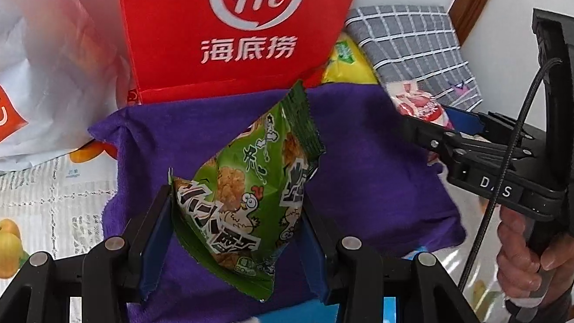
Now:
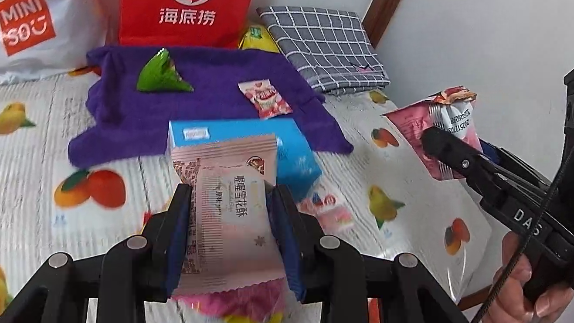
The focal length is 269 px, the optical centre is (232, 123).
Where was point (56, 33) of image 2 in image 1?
[27, 118]
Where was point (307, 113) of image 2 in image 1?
[422, 192]
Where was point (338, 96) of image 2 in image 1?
hidden
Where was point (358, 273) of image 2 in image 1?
on the gripper
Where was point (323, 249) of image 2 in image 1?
on the gripper
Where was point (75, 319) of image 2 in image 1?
on the gripper
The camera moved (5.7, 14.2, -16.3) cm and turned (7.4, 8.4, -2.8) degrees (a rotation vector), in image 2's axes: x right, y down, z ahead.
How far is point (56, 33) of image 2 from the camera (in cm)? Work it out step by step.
Same point in image 1: (27, 118)
Lens distortion: too large to triangulate
Estimated depth ≈ 31.6 cm
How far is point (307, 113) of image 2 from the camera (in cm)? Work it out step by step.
Same point in image 1: (422, 192)
Lens distortion: too large to triangulate
Estimated depth ≈ 42.9 cm
